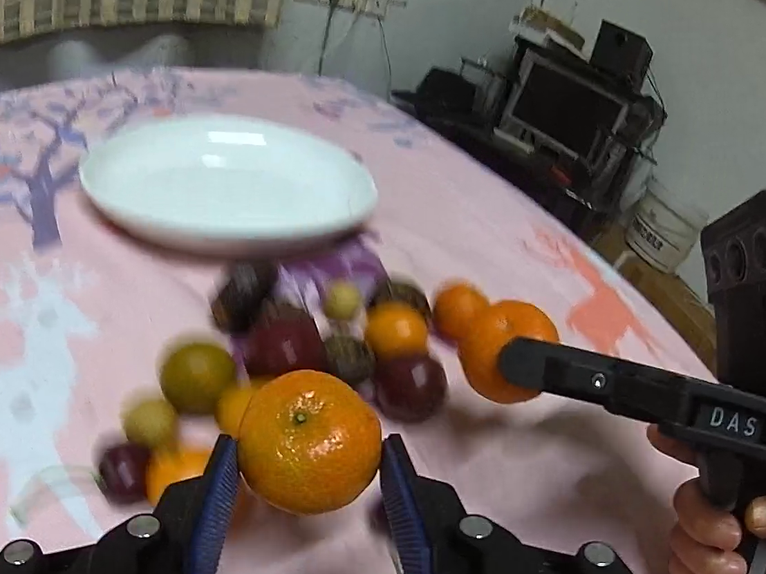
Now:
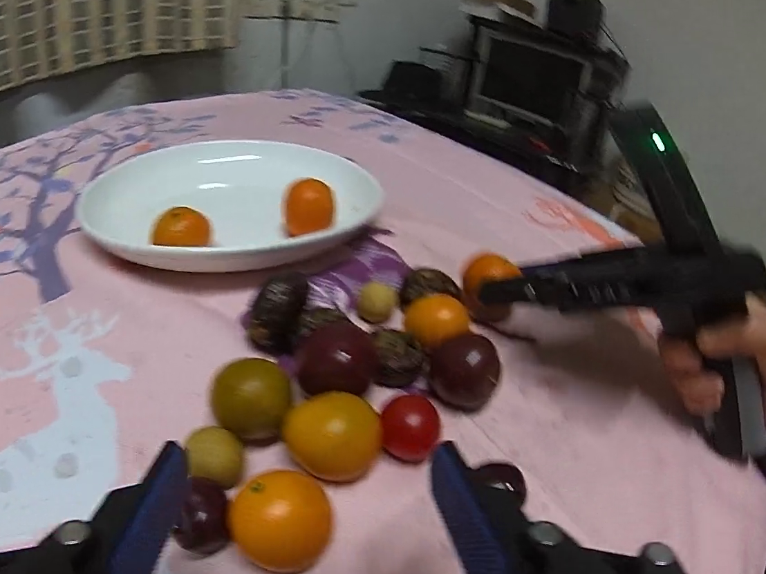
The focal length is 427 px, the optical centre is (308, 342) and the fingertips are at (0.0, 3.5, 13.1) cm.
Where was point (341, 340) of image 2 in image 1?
[293, 337]
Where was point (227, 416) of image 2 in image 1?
[170, 387]
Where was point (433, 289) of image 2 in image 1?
[403, 300]
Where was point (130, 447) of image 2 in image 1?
[81, 398]
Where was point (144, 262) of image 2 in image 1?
[131, 227]
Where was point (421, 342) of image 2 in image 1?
[375, 351]
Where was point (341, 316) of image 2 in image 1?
[303, 311]
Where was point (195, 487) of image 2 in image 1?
[126, 446]
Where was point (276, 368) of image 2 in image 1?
[225, 351]
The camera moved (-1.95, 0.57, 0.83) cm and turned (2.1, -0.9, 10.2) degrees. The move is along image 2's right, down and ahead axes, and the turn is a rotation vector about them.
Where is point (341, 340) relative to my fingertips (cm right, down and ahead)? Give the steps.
Same point in image 1: (293, 337)
Lens distortion: small
Corrected for the turn = (293, 337) rotated by (-2.1, 0.9, -10.2) degrees = (300, 355)
Parallax in x = 300 - 341 = -41 px
Pixels from centre = 300 - 308 = -8 px
Depth = (focal length * move right - pixels from centre * move ahead) / parallax = (427 * (-1.95) - (-8) * 0.83) / (-41) = (-832.65 - (-6.64)) / (-41) = -826.01 / (-41) = 20.1 cm
Right of the camera = (x - centre x) * depth / focal length = (341 - 308) * 20.1 / 427 = 1.6 cm
Down from the camera = (y - centre y) * depth / focal length = (340 - 342) * 20.1 / 427 = -0.1 cm
From the fingertips = (right, down, depth) - fingertips = (1.6, -0.1, 20.1) - (0.0, 3.5, 13.1) = (1.6, -3.6, 7.0) cm
If I closed now, would that point be between the fingertips? no
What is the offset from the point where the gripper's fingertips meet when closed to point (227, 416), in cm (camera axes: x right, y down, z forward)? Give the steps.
Same point in image 1: (170, 387)
Lens distortion: too large to triangulate
Depth: about 17.4 cm
Right of the camera = (x - centre x) * depth / focal length = (227 - 308) * 17.4 / 427 = -3.3 cm
Down from the camera = (y - centre y) * depth / focal length = (416 - 342) * 17.4 / 427 = 3.0 cm
From the fingertips = (right, down, depth) - fingertips = (-3.3, 3.0, 17.4) - (0.0, 3.5, 13.1) = (-3.3, -0.5, 4.3) cm
If I closed now, would that point be between the fingertips? no
